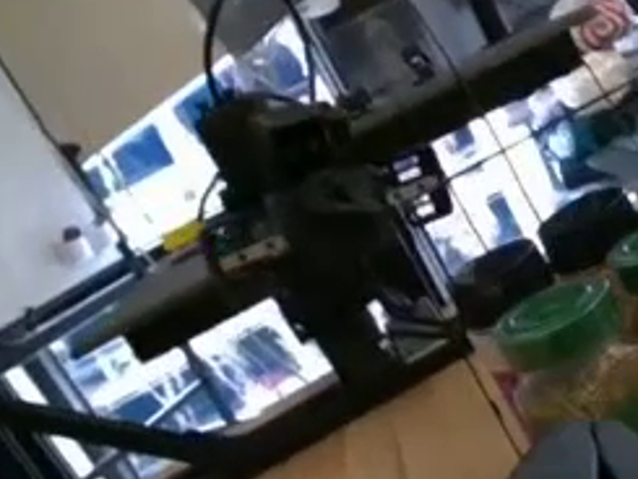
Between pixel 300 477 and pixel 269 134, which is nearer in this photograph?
pixel 269 134

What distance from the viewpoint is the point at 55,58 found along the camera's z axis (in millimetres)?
3527

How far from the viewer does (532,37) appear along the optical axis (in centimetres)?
112.2

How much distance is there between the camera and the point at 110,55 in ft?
11.598

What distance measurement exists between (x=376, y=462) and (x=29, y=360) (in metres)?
2.760

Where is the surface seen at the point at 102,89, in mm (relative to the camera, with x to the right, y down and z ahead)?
(-790, -562, 3544)

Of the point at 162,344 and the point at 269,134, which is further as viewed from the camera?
the point at 162,344

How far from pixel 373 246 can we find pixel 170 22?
10.253 feet

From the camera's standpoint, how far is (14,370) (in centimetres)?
317.0

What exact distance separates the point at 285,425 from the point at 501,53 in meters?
0.609

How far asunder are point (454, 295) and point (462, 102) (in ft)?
2.536

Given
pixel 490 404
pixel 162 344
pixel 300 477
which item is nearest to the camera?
pixel 490 404

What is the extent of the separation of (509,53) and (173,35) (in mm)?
2606

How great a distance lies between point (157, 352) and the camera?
3.780 feet

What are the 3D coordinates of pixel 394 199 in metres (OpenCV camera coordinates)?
(0.057, -0.029, 0.624)

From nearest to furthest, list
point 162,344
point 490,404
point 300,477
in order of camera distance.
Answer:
point 490,404 → point 300,477 → point 162,344

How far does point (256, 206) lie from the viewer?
64.2 centimetres

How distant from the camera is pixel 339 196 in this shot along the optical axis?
1.921ft

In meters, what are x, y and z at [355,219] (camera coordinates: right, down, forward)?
(0.027, -0.013, 0.582)

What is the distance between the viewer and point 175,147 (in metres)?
3.588

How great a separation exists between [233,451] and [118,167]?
2922 millimetres

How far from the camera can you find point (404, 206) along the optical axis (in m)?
0.627
